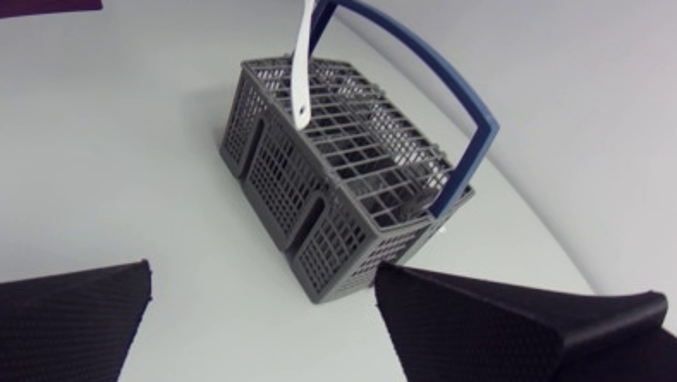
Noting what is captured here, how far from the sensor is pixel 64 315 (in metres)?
0.055

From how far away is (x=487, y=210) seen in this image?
0.584 metres

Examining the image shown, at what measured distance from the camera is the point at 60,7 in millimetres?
506

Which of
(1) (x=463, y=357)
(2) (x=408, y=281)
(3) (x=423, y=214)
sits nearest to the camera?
(1) (x=463, y=357)

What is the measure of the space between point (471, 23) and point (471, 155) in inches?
20.93

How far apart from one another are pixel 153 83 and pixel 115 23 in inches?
7.79

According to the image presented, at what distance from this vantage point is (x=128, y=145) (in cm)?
37.7

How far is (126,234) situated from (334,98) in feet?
0.763

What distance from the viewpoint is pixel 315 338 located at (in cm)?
32.5

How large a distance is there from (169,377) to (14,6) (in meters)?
0.681

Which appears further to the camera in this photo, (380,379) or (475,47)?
(475,47)

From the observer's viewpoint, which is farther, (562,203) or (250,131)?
(562,203)

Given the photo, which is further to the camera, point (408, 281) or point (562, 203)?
point (562, 203)

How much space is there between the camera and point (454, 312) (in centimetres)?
7.5

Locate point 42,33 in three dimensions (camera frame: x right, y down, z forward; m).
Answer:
(-0.450, -0.246, 0.440)

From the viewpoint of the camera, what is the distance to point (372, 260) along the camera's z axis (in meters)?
0.317

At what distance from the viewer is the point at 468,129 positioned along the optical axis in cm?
74.3

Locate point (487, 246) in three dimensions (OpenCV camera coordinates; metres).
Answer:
(0.211, 0.079, 0.521)

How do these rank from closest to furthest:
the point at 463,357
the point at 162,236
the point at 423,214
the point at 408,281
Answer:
the point at 463,357 < the point at 408,281 < the point at 423,214 < the point at 162,236

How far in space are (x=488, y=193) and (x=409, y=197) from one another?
1.188 ft

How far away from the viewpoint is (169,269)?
307mm

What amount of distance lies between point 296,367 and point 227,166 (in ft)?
0.753

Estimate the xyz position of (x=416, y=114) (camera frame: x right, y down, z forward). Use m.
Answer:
(0.148, -0.139, 0.709)
